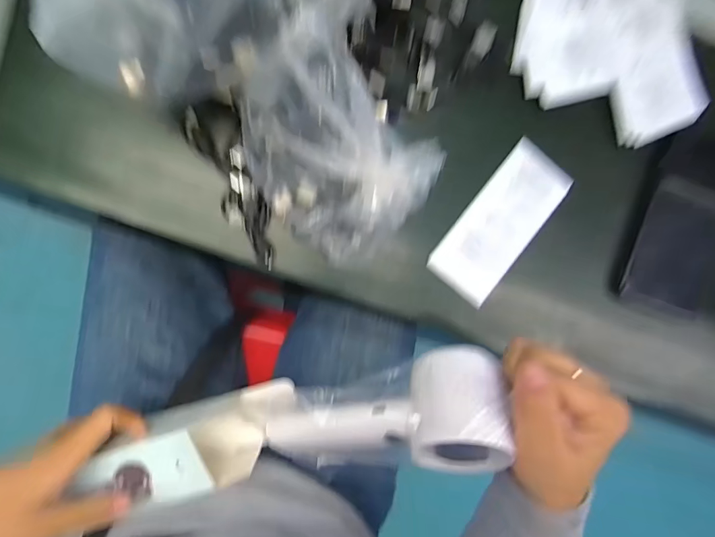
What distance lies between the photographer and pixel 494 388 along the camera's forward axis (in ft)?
0.754

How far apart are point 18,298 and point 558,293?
1140 mm

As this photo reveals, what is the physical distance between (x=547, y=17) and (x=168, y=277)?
468mm

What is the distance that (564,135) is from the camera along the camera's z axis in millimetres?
339

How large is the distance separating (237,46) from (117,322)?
1.148 ft

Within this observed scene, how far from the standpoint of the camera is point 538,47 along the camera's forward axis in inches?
12.42

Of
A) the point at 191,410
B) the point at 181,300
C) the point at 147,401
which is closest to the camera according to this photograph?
the point at 191,410

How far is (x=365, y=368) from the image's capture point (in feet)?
1.475

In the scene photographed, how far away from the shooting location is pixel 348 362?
45.5 centimetres

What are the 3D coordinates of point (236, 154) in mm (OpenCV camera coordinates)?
(-84, -78, 281)

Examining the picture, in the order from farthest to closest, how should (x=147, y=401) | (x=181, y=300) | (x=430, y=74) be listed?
(x=181, y=300), (x=147, y=401), (x=430, y=74)

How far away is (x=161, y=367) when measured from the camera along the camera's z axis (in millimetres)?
446

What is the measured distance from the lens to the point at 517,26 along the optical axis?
32.5 centimetres

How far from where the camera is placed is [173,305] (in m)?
0.489

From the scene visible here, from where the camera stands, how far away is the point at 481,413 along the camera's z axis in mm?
218

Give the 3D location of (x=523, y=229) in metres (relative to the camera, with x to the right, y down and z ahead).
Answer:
(0.131, -0.031, 0.326)

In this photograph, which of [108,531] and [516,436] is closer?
[516,436]

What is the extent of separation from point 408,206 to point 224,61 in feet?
0.467

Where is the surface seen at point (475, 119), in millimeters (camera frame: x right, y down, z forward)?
(95, -121, 334)

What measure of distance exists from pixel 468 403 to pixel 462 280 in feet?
0.396

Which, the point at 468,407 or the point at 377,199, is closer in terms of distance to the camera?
the point at 468,407

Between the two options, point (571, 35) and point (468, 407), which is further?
point (571, 35)

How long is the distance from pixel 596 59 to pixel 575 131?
5.2 cm
